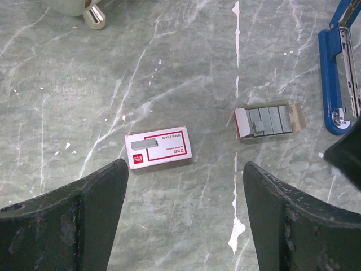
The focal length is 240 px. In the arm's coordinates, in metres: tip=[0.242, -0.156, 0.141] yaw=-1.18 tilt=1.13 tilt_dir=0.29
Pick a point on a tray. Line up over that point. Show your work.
Tray: at (268, 120)
Spot straight below the gripper: (164, 179)
Gap right in the image ≈ 0.126 m
Gap up in the image ≈ 0.075 m
Image right, in the arm's axes = (cos(yaw), sin(yaw)) = (cos(-1.18), sin(-1.18)) = (0.381, -0.925)
Image up, in the arm's axes = (-sin(yaw), cos(yaw)) = (0.925, 0.381)
Move = gap right × image right + gap up × image up = 0.126 × (0.381, -0.925) + 0.075 × (0.925, 0.381) = (0.117, -0.088) m
Goal = tip + move = (0.242, -0.156) + (0.117, -0.088) = (0.359, -0.244) m
Length of the move = √(0.117² + (-0.088)²) = 0.146 m
Lined up before the move (within 0.02 m)? 0.146 ≥ 0.02, so no
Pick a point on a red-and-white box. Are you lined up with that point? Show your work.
Red-and-white box: at (158, 146)
Spot straight below the gripper: (164, 179)
Gap right in the image ≈ -0.010 m
Gap up in the image ≈ 0.033 m
Image right, in the arm's axes = (cos(yaw), sin(yaw)) = (cos(-1.18), sin(-1.18)) = (0.381, -0.925)
Image up, in the arm's axes = (-sin(yaw), cos(yaw)) = (0.925, 0.381)
Move = gap right × image right + gap up × image up = -0.010 × (0.381, -0.925) + 0.033 × (0.925, 0.381) = (0.027, 0.022) m
Goal = tip + move = (0.242, -0.156) + (0.027, 0.022) = (0.269, -0.134) m
Length of the move = √(0.027² + 0.022²) = 0.035 m
Lined up (within 0.02 m)? 0.035 ≥ 0.02, so no
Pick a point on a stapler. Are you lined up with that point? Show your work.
Stapler: at (328, 84)
Spot straight below the gripper: (164, 179)
Gap right in the image ≈ 0.216 m
Gap up in the image ≈ 0.130 m
Image right, in the arm's axes = (cos(yaw), sin(yaw)) = (cos(-1.18), sin(-1.18)) = (0.381, -0.925)
Image up, in the arm's axes = (-sin(yaw), cos(yaw)) = (0.925, 0.381)
Move = gap right × image right + gap up × image up = 0.216 × (0.381, -0.925) + 0.130 × (0.925, 0.381) = (0.203, -0.150) m
Goal = tip + move = (0.242, -0.156) + (0.203, -0.150) = (0.445, -0.306) m
Length of the move = √(0.203² + (-0.150)²) = 0.252 m
Lined up (within 0.02 m)? 0.252 ≥ 0.02, so no
